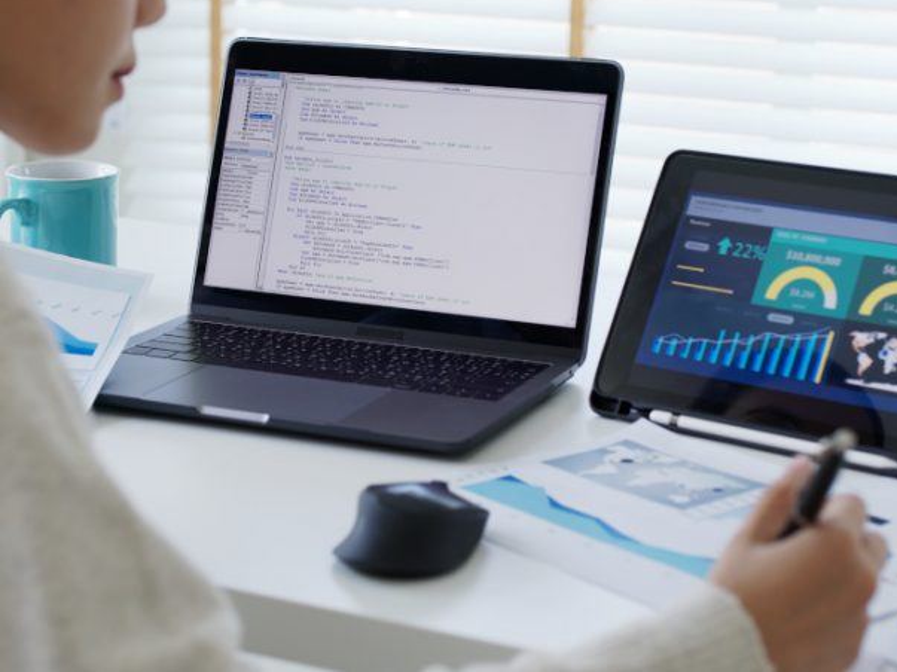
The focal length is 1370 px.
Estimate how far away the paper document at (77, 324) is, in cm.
120.6
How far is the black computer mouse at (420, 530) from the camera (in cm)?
85.4
